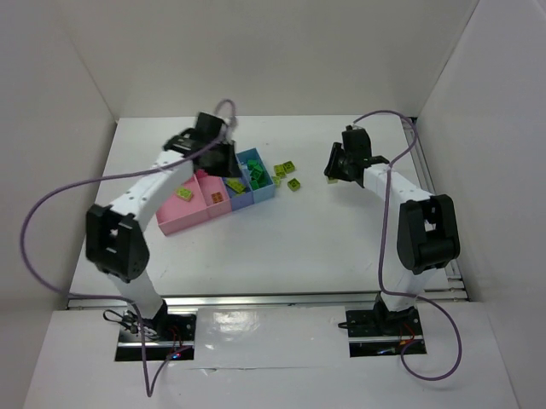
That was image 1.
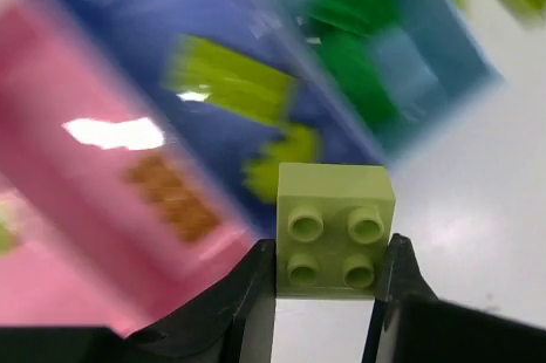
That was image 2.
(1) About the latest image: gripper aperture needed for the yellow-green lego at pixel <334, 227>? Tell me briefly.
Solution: The real-world width of the yellow-green lego at pixel <334, 227> is close to 31mm.
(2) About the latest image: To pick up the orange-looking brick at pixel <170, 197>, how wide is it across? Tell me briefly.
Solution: A gripper closing on the orange-looking brick at pixel <170, 197> needs an opening of about 28mm.
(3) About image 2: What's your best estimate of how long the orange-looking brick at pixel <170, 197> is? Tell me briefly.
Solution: The longest visible dimension of the orange-looking brick at pixel <170, 197> is 60mm.
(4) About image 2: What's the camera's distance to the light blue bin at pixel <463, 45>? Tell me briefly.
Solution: The distance between the lens and the light blue bin at pixel <463, 45> is 232mm.
